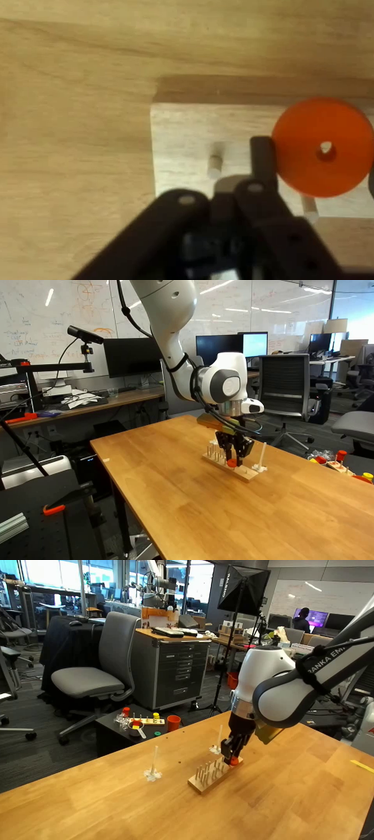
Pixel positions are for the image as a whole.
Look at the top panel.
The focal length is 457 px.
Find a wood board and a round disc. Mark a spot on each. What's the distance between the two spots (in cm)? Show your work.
Wood board: at (187, 127), depth ≈ 19.5 cm
Round disc: at (321, 121), depth ≈ 16.5 cm
Gap in the image plane ≈ 5.2 cm
Depth gap = 19.5 - 16.5 = 3.0 cm
Straight-line distance = √(gap in the image plane² + depth gap²) = √(5.2² + 3.0²) = 6.0 cm
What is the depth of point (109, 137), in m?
0.21
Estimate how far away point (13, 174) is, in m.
0.22
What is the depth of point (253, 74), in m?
0.20
